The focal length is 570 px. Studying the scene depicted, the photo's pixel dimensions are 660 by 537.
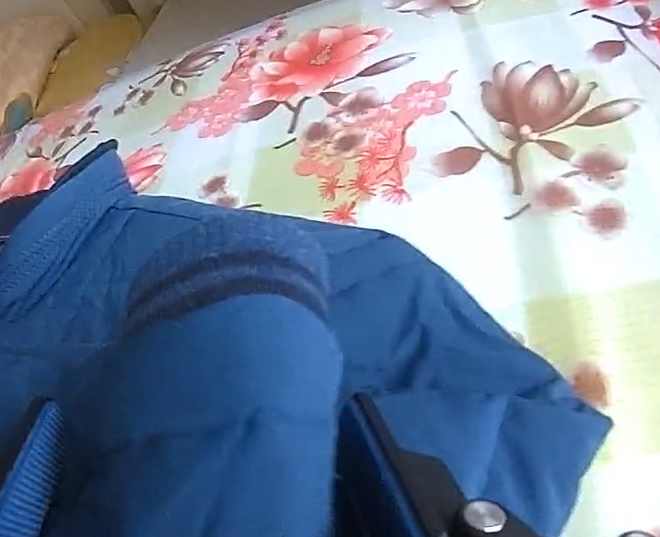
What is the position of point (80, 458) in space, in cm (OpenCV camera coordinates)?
(-4.8, 3.8, 10.1)

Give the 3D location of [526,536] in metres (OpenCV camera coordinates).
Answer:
(0.030, 0.038, 0.073)

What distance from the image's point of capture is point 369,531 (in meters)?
0.09

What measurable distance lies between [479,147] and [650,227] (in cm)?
7.9

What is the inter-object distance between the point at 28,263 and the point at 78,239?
2.7 cm

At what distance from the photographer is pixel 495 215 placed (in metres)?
0.20

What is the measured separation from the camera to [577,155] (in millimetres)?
200

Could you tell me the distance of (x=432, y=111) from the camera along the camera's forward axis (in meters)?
0.25

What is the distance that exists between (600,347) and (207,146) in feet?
0.73

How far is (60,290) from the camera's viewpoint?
0.755 ft

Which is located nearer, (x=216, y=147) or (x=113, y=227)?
(x=113, y=227)

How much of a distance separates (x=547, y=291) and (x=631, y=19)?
6.39 inches

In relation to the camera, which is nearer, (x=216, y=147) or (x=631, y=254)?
(x=631, y=254)

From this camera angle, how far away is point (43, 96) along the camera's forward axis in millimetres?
922

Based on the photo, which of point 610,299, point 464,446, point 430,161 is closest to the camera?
point 464,446

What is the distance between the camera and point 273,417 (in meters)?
0.10

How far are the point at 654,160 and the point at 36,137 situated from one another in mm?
436

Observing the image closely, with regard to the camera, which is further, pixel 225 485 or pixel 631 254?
pixel 631 254

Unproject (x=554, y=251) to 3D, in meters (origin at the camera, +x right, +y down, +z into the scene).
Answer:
(0.075, -0.005, 0.180)

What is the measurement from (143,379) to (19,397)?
0.06 metres

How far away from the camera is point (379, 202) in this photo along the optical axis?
0.22 metres

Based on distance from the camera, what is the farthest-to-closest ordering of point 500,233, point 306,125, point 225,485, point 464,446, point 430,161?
point 306,125
point 430,161
point 500,233
point 464,446
point 225,485

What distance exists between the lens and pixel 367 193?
0.753 feet
